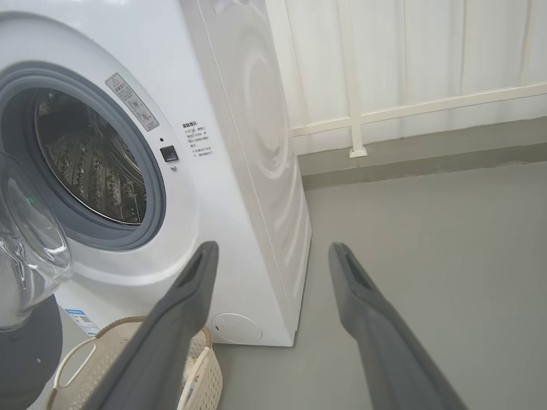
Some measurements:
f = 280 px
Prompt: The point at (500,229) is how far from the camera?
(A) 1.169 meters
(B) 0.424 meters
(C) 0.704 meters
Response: C

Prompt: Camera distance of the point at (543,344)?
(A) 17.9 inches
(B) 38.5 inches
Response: A

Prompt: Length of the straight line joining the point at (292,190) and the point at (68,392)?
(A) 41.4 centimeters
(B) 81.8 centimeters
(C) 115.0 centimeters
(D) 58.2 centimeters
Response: D

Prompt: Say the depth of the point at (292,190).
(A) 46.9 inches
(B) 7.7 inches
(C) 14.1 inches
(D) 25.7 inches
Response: D

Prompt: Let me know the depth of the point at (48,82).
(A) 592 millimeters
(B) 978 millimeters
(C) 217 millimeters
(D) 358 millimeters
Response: D

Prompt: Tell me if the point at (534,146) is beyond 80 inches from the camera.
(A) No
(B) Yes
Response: A

